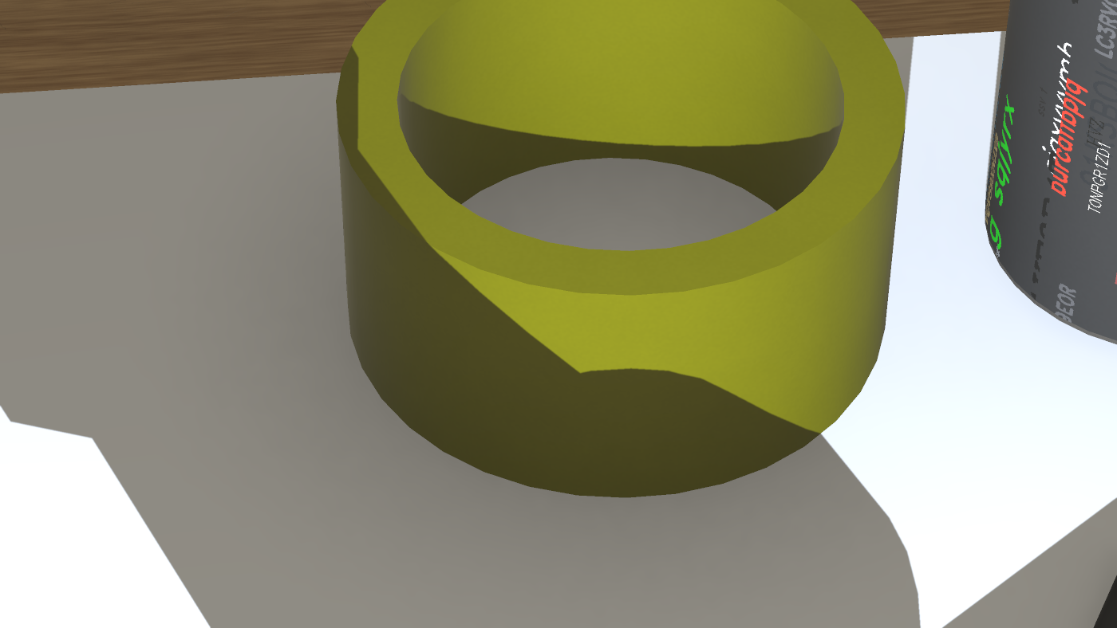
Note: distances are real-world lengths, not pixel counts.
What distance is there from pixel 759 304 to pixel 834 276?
1.7 cm

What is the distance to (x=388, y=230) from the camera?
1.822ft

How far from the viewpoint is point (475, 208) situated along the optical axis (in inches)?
24.56

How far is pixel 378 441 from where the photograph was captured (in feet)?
1.91

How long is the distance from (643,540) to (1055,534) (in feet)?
0.23

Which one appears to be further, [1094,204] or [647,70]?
[647,70]

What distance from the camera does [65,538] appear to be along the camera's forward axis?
566 mm

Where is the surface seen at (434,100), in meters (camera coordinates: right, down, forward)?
(-0.022, -0.038, 0.599)

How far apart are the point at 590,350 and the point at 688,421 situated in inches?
0.95

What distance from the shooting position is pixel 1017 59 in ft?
1.90

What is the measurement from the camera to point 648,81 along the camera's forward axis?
620mm

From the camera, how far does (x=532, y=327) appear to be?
547 millimetres

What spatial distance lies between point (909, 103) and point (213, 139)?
0.13 m

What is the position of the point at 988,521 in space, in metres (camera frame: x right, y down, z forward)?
(0.072, 0.035, 0.569)

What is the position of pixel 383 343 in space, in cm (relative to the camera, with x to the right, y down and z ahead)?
(-3.0, 0.5, 57.8)

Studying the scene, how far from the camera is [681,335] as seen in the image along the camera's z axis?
0.55 m

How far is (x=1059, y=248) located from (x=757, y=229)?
66 mm

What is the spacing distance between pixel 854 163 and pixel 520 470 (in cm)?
7.7

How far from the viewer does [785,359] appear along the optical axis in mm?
561

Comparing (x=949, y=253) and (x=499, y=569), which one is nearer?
(x=499, y=569)
